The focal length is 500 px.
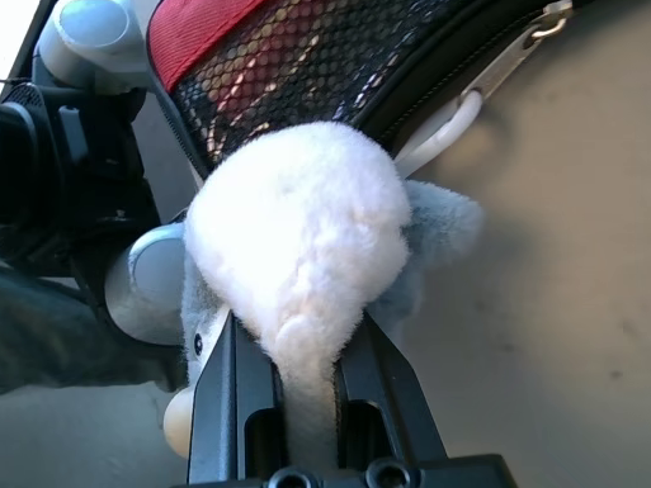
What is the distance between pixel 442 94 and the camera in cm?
17.3

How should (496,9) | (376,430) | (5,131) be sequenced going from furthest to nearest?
(5,131), (496,9), (376,430)

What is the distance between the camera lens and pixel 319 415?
0.314 feet

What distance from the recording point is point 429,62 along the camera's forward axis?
166mm

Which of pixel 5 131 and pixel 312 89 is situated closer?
pixel 312 89

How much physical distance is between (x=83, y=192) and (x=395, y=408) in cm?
41.2

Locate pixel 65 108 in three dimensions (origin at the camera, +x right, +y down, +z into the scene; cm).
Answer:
(-23.4, -12.2, 43.7)

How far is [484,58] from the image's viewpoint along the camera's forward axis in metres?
0.168

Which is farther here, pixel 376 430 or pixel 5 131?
pixel 5 131

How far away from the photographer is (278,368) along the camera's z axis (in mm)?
96

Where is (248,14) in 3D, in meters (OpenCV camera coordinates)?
(-0.030, -0.089, 0.195)

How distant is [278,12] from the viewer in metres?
0.190

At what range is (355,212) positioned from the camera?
0.356 ft

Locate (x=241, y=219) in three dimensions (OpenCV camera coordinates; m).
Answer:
(-0.019, -0.005, 0.110)

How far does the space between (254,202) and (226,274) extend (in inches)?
0.68

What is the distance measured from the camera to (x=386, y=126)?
6.88 inches

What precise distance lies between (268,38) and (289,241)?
0.116m

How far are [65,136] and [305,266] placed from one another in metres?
0.409

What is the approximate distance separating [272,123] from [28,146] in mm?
320

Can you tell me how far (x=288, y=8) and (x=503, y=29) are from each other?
77mm

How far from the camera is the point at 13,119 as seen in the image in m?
0.403

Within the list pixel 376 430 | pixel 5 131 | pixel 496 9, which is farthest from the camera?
pixel 5 131

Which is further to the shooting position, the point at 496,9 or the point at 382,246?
the point at 496,9
